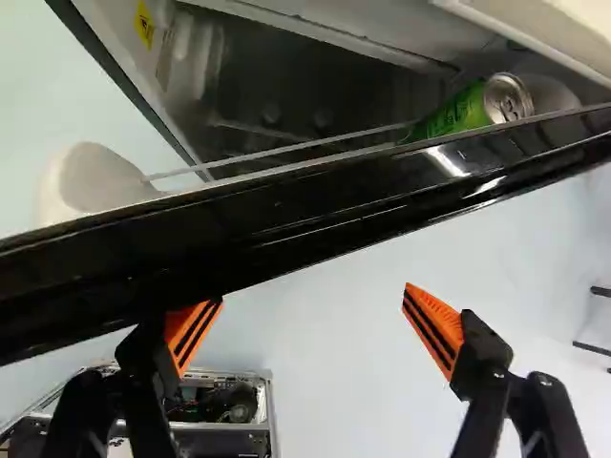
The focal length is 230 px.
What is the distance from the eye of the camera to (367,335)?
939 mm

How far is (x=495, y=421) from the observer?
8.5cm

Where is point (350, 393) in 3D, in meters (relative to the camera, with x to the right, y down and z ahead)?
(0.141, 0.621, 0.911)

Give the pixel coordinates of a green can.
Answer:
(458, 111)

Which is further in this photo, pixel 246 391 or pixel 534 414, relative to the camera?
pixel 246 391

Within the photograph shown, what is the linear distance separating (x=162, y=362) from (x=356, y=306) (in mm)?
886

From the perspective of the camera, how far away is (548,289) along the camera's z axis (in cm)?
118.7

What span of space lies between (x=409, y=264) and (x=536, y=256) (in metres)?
0.759

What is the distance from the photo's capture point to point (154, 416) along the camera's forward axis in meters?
0.086

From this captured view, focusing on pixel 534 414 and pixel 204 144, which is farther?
pixel 204 144

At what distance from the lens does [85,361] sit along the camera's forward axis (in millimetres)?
696

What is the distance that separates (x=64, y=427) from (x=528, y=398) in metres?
0.187

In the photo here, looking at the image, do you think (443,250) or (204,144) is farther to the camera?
(443,250)

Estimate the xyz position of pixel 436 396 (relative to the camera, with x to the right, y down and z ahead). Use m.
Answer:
(0.538, 0.702, 1.006)

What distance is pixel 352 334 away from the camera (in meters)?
0.925

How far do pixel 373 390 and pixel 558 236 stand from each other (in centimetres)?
129.3

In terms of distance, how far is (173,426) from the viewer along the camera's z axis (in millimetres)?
495

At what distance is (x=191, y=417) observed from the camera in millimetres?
652
